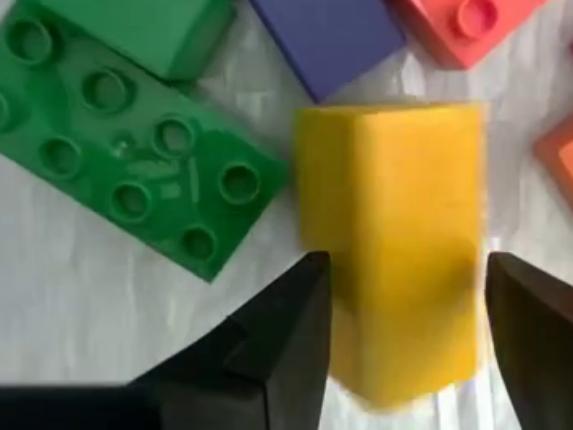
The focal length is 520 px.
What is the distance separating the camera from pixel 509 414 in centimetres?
14.9

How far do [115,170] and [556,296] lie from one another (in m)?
0.088

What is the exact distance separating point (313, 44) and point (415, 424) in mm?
109

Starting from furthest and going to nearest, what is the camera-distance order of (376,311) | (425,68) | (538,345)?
(425,68)
(376,311)
(538,345)

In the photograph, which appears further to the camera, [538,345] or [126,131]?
[126,131]

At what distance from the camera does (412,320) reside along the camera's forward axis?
4.15 inches

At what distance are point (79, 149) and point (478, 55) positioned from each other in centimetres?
8.5

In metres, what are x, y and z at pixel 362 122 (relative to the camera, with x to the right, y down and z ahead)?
(0.014, -0.017, 0.095)

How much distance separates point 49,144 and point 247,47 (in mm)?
49

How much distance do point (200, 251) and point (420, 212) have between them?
0.049 metres

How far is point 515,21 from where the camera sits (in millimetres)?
104

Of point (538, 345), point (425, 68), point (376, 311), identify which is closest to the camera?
point (538, 345)

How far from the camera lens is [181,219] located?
11.6cm

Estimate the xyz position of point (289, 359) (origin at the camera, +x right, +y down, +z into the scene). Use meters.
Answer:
(0.001, 0.019, 0.072)

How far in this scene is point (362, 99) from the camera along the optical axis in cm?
12.9

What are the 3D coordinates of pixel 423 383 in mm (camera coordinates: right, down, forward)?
(29, 35, 109)

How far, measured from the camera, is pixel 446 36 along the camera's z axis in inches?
4.16

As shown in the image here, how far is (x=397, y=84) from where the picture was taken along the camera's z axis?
0.419 feet

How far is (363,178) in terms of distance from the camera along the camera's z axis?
0.321ft

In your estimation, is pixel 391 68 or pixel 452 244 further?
pixel 391 68

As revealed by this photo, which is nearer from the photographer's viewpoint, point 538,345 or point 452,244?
point 538,345

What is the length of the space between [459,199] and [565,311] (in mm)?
34

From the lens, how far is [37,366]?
0.490ft
